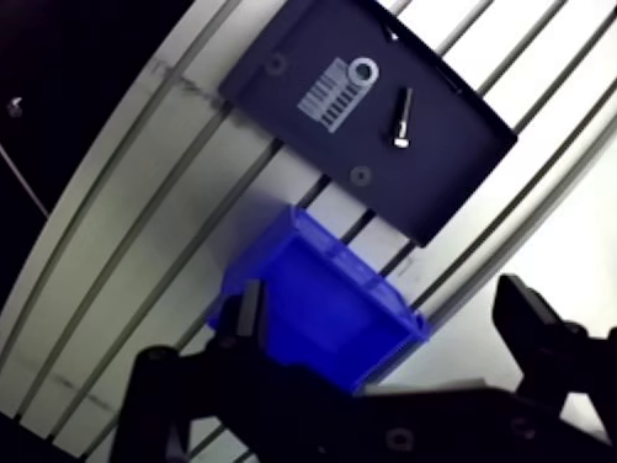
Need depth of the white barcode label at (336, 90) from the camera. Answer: about 35.6 cm
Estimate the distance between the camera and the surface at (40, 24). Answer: about 116.3 cm
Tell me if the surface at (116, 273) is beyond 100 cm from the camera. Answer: no
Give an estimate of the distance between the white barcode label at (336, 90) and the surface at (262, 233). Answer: about 13.5 cm
